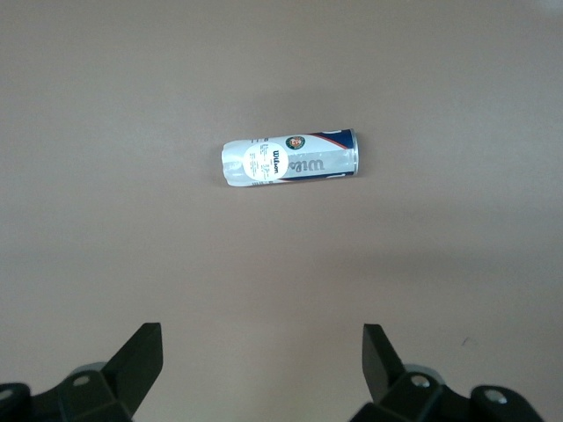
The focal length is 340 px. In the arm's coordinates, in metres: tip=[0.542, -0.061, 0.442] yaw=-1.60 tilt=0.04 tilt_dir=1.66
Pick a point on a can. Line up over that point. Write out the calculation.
Can: at (323, 154)
Going straight down, the gripper lands at: (287, 226)
Error right in the picture ≈ 0.059 m
Error up in the picture ≈ 0.120 m
Picture right, in the arm's axes = (cos(yaw), sin(yaw)) = (cos(-1.60), sin(-1.60)) = (-0.029, -1.000)
Picture up, in the arm's axes = (-sin(yaw), cos(yaw)) = (1.000, -0.029)
Move = error right × picture right + error up × picture up = 0.059 × (-0.029, -1.000) + 0.120 × (1.000, -0.029) = (0.118, -0.062) m
Goal = tip + move = (0.542, -0.061) + (0.118, -0.062) = (0.660, -0.123) m
Distance to move = √(0.118² + (-0.062)²) = 0.133 m
Already lined up (within 0.02 m)? 0.133 ≥ 0.02, so no
